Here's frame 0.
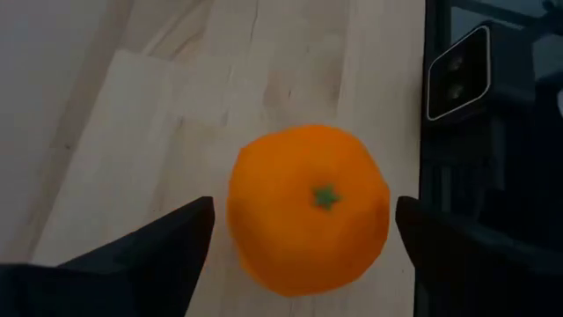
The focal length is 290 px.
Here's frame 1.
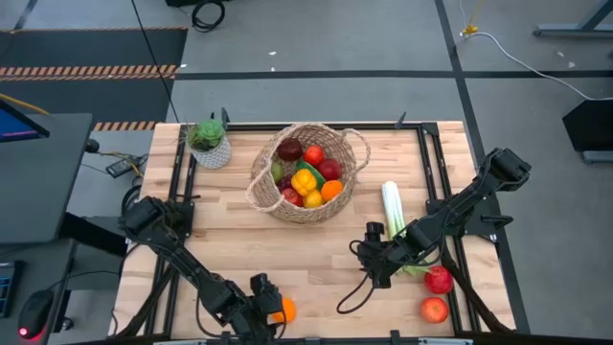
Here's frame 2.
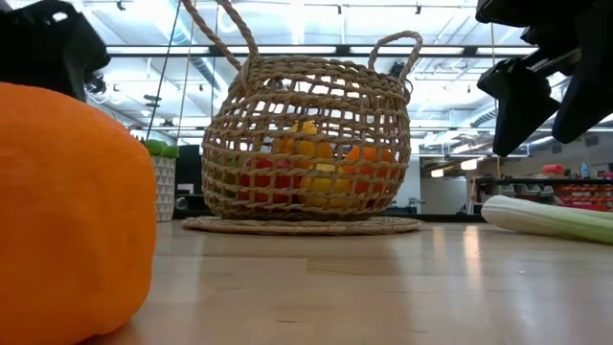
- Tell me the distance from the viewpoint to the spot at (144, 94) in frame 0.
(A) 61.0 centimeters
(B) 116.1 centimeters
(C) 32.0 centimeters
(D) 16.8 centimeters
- D
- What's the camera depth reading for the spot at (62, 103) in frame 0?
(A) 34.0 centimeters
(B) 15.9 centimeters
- B
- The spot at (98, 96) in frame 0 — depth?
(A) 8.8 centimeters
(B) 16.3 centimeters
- B
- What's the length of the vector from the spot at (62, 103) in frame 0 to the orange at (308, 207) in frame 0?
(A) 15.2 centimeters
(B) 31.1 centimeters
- A
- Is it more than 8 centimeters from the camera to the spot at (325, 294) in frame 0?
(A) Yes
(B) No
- A
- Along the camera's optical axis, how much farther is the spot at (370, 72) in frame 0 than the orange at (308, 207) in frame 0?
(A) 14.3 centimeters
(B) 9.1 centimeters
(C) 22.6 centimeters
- B
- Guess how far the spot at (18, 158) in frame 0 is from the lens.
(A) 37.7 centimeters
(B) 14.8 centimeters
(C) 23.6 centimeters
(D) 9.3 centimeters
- B
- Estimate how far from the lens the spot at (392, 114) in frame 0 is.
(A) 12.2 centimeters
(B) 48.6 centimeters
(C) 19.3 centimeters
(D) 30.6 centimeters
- C
